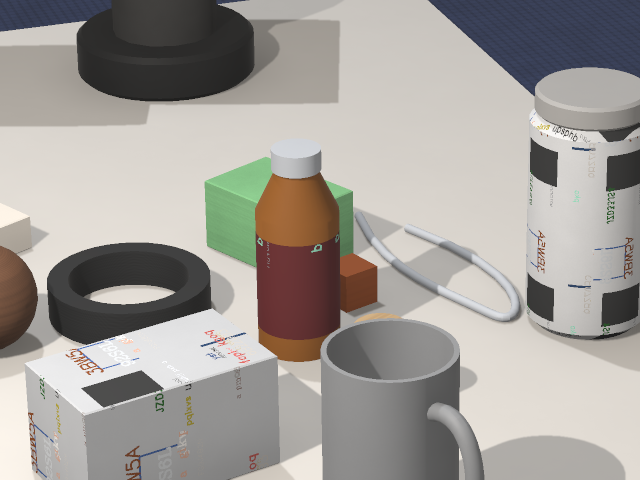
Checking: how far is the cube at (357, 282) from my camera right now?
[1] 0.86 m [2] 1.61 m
[2] 1.61 m
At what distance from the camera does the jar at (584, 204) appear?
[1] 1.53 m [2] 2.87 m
[1] 1.53 m
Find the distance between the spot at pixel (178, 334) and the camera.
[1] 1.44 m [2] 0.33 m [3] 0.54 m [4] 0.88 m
[1] 1.44 m
